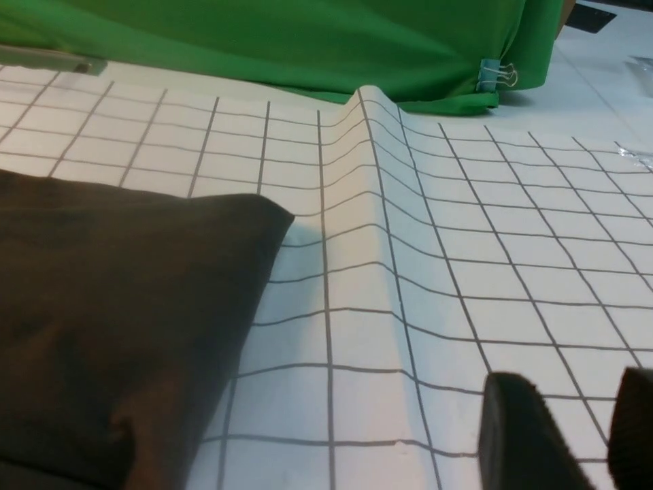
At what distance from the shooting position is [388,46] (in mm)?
643

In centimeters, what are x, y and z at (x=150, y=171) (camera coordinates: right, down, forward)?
(-13.2, -5.5, 47.2)

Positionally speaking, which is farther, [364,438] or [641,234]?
[641,234]

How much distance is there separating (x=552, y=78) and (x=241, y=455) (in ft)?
2.270

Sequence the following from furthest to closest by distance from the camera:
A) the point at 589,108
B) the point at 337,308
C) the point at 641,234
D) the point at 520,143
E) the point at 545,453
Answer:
the point at 589,108 > the point at 520,143 > the point at 641,234 > the point at 337,308 > the point at 545,453

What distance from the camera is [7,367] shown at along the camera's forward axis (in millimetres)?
268

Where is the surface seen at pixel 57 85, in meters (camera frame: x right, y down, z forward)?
(-0.246, -0.146, 0.580)

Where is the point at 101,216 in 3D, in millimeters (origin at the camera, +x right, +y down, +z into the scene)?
(-129, -16, 359)

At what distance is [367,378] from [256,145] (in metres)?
0.278

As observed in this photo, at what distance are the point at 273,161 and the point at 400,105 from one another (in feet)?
0.669

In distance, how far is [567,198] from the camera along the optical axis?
0.520 metres

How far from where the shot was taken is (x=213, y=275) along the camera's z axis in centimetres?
31.7

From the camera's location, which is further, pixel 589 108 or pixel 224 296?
pixel 589 108

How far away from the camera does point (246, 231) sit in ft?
1.158

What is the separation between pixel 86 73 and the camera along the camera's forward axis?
0.615m

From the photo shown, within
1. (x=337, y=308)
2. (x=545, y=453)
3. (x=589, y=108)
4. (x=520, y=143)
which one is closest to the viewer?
(x=545, y=453)

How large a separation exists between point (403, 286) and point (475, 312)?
0.047 metres

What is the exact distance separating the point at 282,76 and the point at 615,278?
1.290 feet

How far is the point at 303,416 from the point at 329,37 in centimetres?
45.1

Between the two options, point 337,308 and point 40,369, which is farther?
point 337,308

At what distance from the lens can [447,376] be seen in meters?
0.326

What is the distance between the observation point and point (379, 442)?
0.285 m

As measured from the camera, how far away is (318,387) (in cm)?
31.0
